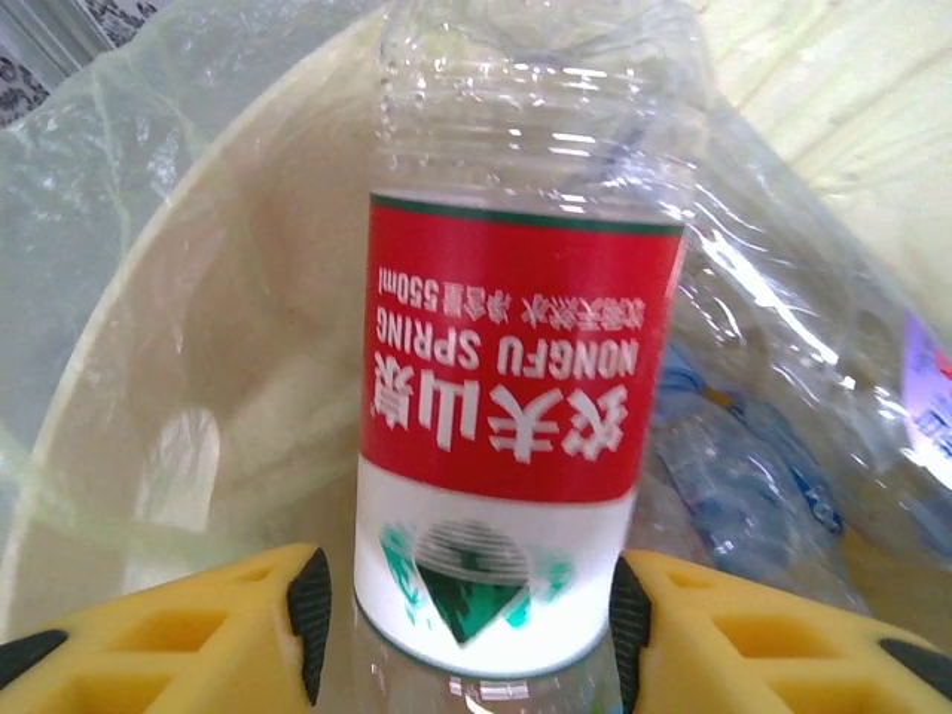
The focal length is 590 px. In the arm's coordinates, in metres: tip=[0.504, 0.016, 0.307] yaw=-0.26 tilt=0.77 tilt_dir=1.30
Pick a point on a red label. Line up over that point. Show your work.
Red label: at (513, 330)
Where the gripper would land: (469, 572)
Gap right in the image ≈ 0.006 m
Gap up in the image ≈ 0.039 m
Image right, in the arm's axes = (cos(yaw), sin(yaw)) = (cos(-0.26), sin(-0.26)) = (0.966, -0.257)
Image up, in the arm's axes = (-sin(yaw), cos(yaw)) = (0.257, 0.966)
Move = gap right × image right + gap up × image up = 0.006 × (0.966, -0.257) + 0.039 × (0.257, 0.966) = (0.016, 0.036) m
New position = tip + move = (0.504, 0.016) + (0.016, 0.036) = (0.520, 0.052) m
Distance to move = √(0.016² + 0.036²) = 0.039 m
Lined up to begin with (within 0.02 m)? 0.039 ≥ 0.02, so no
